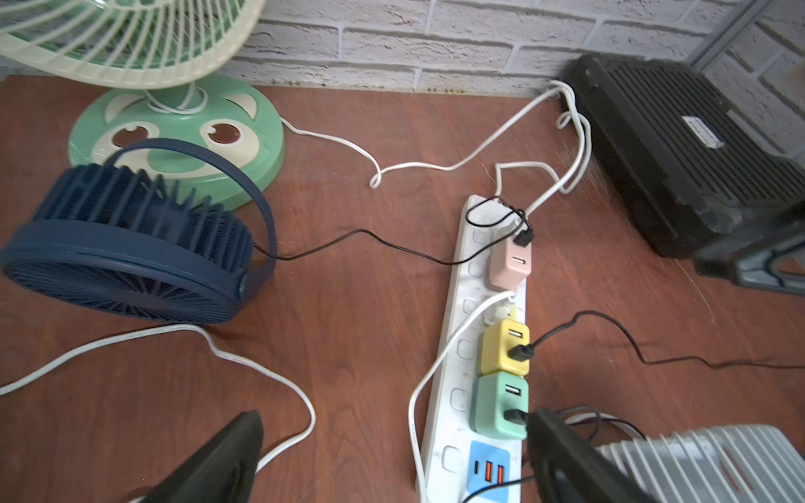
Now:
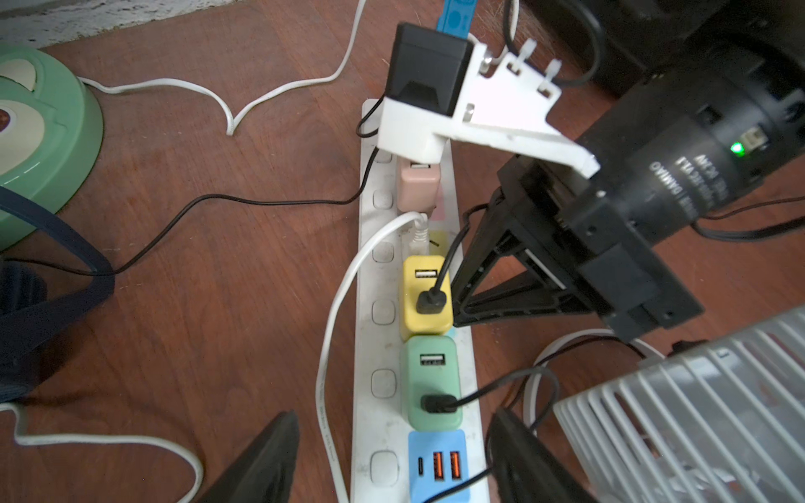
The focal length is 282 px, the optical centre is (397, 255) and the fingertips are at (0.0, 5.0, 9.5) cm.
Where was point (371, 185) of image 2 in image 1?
[473, 259]
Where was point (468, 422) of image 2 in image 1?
[514, 448]
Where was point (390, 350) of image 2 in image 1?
[466, 378]
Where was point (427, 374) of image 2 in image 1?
[509, 398]
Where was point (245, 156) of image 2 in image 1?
[376, 204]
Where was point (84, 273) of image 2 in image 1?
[266, 253]
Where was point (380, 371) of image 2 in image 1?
[458, 390]
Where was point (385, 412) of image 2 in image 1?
[458, 420]
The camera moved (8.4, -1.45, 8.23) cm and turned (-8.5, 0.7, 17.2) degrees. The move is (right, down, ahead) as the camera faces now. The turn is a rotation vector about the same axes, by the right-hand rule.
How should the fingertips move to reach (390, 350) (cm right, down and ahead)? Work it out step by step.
Same point in image 1: (466, 378)
Lens distortion: small
Corrected for the turn = (466, 378) rotated by (8.5, -0.7, -17.2) degrees = (485, 308)
Disparity in x = 485 - 390 = 95 px
Pixels from centre = 485 - 397 = 88 px
Depth = (focal length * move right - pixels from centre * move ahead) / disparity = (282 * 8.4 - 88 * 8.23) / 95 = (2368.8 - 724.24) / 95 = 1644.56 / 95 = 17.3 cm
Right of the camera ~ -0.4 cm
Down from the camera ~ 5.5 cm
From the fingertips = (right, down, depth) - fingertips = (-0.4, 5.5, 17.3) - (0.0, 5.0, 9.5) = (-0.4, 0.5, 7.8) cm
Between the fingers? no
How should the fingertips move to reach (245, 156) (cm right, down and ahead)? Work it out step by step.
Same point in image 1: (376, 204)
Lens distortion: small
Corrected for the turn = (376, 204) rotated by (8.5, -0.7, -17.2) degrees = (351, 169)
Disparity in x = 351 - 245 = 106 px
Pixels from centre = 351 - 397 = -46 px
Depth = (focal length * move right - pixels from centre * move ahead) / disparity = (282 * 8.4 - (-46) * 8.23) / 106 = (2368.8 - (-378.58)) / 106 = 2747.38 / 106 = 25.9 cm
Right of the camera ~ -14.0 cm
Down from the camera ~ -8.5 cm
From the fingertips = (right, down, depth) - fingertips = (-14.0, -8.5, 25.9) - (0.0, 5.0, 9.5) = (-14.0, -13.5, 16.4) cm
Between the fingers? no
